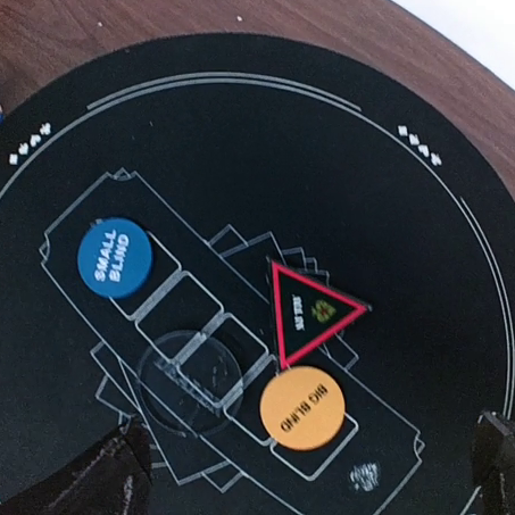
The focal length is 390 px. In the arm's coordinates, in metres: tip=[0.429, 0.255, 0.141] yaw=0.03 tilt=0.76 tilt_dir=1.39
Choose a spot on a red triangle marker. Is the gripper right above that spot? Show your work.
Red triangle marker: pixel (312, 313)
Where the gripper would land: (275, 403)
Offset right in the image: about 0.021 m
Offset up in the image: about 0.051 m
Image right, in the arm's axes = (cos(yaw), sin(yaw)) = (cos(0.03), sin(0.03)) = (1.000, 0.030)
Image up, in the arm's axes = (-sin(yaw), cos(yaw)) = (-0.030, 1.000)
Move = offset right * image right + offset up * image up = 0.021 * (1.000, 0.030) + 0.051 * (-0.030, 1.000) = (0.019, 0.052) m
Target = tip + move = (0.429, 0.255) + (0.019, 0.052) = (0.448, 0.307) m
Length of the move = sqrt(0.019^2 + 0.052^2) = 0.055 m
Lined up (within 0.02 m)? 0.055 >= 0.02, so no
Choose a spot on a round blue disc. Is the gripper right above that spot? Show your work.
Round blue disc: pixel (115, 250)
Where the gripper would land: (275, 403)
Offset right in the image: about -0.098 m
Offset up in the image: about 0.086 m
Image right, in the arm's axes = (cos(yaw), sin(yaw)) = (cos(0.03), sin(0.03)) = (1.000, 0.030)
Image up, in the arm's axes = (-sin(yaw), cos(yaw)) = (-0.030, 1.000)
Move = offset right * image right + offset up * image up = -0.098 * (1.000, 0.030) + 0.086 * (-0.030, 1.000) = (-0.101, 0.083) m
Target = tip + move = (0.429, 0.255) + (-0.101, 0.083) = (0.328, 0.338) m
Length of the move = sqrt((-0.101)^2 + 0.083^2) = 0.131 m
Lined up (within 0.02 m)? 0.131 >= 0.02, so no
